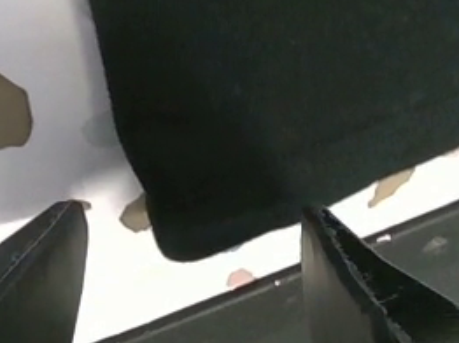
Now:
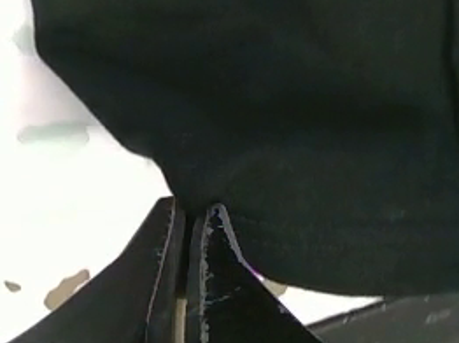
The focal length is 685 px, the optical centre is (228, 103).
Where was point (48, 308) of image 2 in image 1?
[126, 226]
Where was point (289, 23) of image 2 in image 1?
out of view
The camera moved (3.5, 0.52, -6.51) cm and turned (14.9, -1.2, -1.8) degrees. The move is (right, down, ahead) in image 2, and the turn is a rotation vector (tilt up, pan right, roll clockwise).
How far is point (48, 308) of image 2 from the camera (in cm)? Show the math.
In image 1: (126, 226)
Lens distortion: small
With the camera's turn undone = (126, 226) rotated by (-14.9, 1.2, 1.8) degrees = (126, 419)
Parallax in y = 419 - 308 = 111 px
Pixels from centre = 419 - 103 = 316 px
Depth = (focal length · move down - pixels from centre · move ahead) / parallax = (685 · 0.52 - 316 · (-6.51)) / 111 = (356.2 - (-2057.16)) / 111 = 2413.36 / 111 = 21.7 cm
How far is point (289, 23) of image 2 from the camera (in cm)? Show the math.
In image 1: out of view, so can't triangulate
Estimated depth ≈ 20.2 cm
